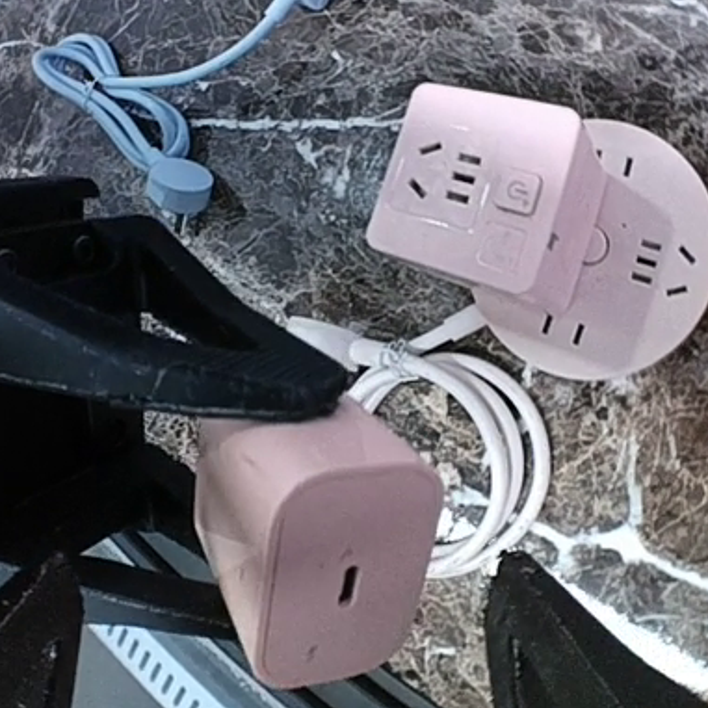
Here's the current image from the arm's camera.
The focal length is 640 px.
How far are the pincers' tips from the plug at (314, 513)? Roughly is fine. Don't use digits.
Two centimetres
